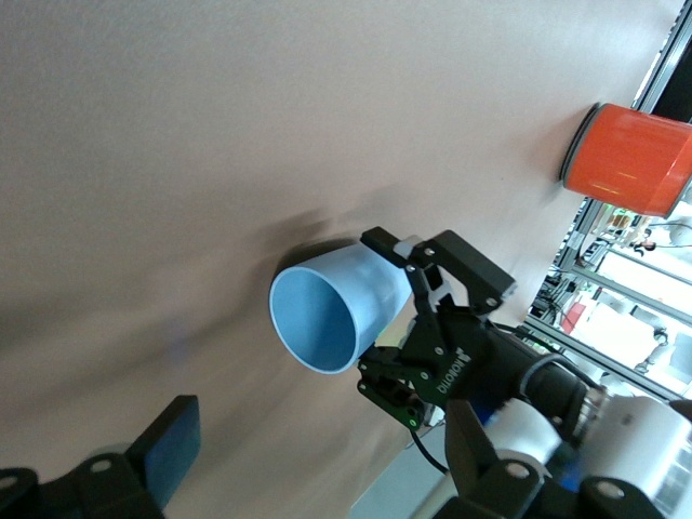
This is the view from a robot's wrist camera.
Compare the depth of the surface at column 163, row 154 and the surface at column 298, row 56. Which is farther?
The surface at column 298, row 56.
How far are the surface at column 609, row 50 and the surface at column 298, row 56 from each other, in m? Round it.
Around 0.73 m.
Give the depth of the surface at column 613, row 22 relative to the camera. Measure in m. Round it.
Around 0.65 m.
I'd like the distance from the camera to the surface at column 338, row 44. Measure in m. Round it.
Around 0.24 m.
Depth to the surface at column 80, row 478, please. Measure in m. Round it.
Around 0.10 m.
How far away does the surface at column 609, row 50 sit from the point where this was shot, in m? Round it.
Around 0.72 m.
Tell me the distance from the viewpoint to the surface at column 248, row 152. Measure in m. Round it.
Around 0.23 m.
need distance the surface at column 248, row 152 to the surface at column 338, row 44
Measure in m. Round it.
Around 0.08 m.
